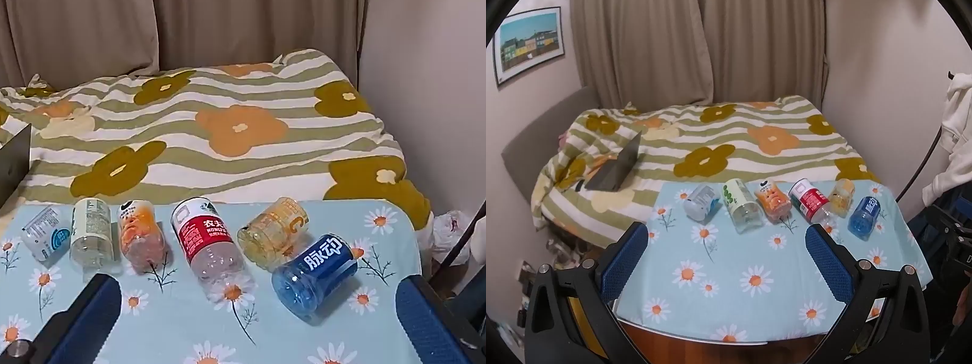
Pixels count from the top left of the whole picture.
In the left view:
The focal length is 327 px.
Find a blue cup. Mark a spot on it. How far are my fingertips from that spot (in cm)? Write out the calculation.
Where the fingertips would meet: at (258, 275), depth ≈ 12.9 cm
Blue cup: at (316, 271), depth ≈ 34.2 cm
Forward = object depth - fingertip depth = 34.2 - 12.9 = 21.3 cm
Right of the fingertips ≈ 6.4 cm
Down from the fingertips ≈ 5.7 cm
Straight-line distance = √(forward² + right² + down²) = √(21.3² + 6.4² + 5.7²) = 23.0 cm
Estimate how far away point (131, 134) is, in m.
1.06
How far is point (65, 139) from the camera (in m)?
1.04
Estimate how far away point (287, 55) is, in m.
1.47
